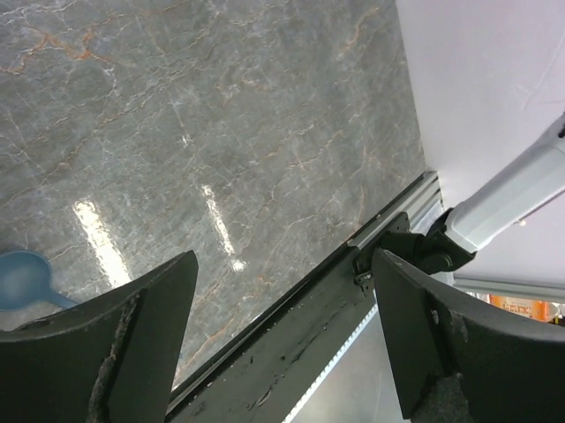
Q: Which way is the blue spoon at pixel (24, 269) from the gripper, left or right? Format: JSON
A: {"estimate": "left"}
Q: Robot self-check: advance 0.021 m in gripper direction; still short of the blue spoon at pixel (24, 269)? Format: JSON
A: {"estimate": true}
